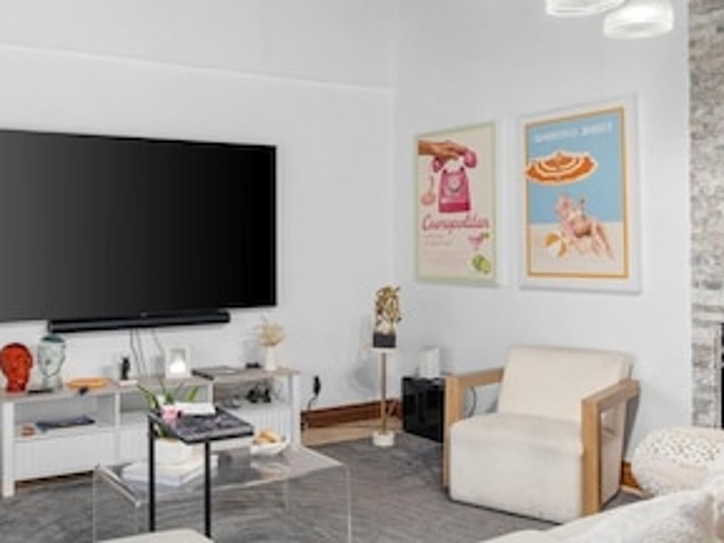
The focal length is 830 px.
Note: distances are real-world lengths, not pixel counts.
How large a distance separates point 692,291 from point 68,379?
3.20 metres

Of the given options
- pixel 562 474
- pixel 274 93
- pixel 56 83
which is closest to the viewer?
pixel 562 474

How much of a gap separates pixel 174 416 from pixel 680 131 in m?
2.67

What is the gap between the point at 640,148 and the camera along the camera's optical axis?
13.8ft

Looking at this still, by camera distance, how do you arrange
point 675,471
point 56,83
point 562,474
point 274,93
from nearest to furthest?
point 675,471, point 562,474, point 56,83, point 274,93

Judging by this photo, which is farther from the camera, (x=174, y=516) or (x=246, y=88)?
(x=246, y=88)

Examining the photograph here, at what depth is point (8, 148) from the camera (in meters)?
4.16

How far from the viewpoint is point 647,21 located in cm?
251

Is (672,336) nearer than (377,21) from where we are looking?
Yes

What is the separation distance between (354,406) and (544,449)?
6.79ft

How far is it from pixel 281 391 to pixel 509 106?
7.08 feet

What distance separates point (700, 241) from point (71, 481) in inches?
129

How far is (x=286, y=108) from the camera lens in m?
5.28

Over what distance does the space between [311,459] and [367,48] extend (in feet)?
10.4

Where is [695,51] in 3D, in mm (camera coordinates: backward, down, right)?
(-3911, -1013, 1507)

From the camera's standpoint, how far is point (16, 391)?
407 cm

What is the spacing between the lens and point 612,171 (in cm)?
429

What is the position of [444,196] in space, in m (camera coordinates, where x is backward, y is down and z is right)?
(-5.30, -0.48, 0.51)

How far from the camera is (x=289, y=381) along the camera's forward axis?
4.92 m

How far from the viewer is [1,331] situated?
425cm

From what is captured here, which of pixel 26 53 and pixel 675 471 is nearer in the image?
pixel 675 471

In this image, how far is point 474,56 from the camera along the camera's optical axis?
508 cm

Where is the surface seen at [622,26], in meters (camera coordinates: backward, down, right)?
(-2.55, -0.74, 0.78)
